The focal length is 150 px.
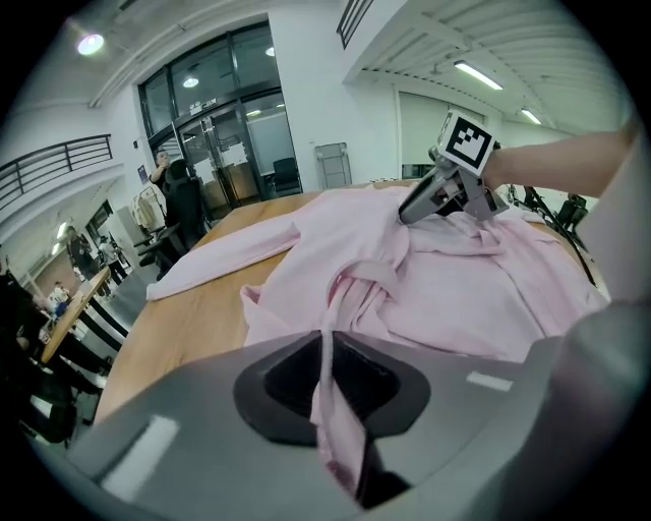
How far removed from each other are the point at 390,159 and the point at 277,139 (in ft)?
8.399

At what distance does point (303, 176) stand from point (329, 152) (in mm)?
735

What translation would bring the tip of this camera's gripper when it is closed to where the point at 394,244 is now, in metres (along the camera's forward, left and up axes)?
(0.096, -0.092, 0.072)

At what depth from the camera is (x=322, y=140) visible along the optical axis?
2.672 m

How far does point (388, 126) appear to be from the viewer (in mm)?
2580

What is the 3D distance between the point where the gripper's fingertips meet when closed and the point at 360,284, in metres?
0.064

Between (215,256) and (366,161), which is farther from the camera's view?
(366,161)

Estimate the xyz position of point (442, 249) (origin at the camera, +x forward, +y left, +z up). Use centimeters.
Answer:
(18.6, -17.0, 1.1)

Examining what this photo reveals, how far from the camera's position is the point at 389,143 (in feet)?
9.206

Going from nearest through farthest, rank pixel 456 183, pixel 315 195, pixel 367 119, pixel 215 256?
pixel 456 183, pixel 215 256, pixel 315 195, pixel 367 119

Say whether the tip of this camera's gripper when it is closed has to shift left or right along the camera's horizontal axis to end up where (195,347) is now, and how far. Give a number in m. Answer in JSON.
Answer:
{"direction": "left", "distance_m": 0.151}

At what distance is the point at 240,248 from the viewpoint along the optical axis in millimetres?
252

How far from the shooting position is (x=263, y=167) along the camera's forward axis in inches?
122.49

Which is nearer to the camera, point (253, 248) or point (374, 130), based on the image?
point (253, 248)

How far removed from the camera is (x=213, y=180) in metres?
2.985

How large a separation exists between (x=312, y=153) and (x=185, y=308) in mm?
3432

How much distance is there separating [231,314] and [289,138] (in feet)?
12.474

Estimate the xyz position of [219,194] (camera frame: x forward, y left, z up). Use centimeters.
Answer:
(321.3, 257.6, 155.0)

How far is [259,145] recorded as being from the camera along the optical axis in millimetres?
2812

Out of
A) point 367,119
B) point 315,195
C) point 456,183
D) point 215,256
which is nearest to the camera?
point 456,183

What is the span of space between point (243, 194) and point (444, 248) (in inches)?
162.29

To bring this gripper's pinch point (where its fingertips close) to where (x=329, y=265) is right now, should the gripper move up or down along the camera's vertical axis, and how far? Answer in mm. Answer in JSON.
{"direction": "up", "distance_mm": 44}

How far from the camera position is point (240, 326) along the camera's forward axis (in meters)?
0.148

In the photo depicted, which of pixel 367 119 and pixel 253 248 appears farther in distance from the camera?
pixel 367 119

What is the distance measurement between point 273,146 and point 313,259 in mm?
3802

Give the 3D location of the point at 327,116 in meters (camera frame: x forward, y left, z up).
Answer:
(2.393, -0.068, 2.784)

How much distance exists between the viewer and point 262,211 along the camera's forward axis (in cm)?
48.1
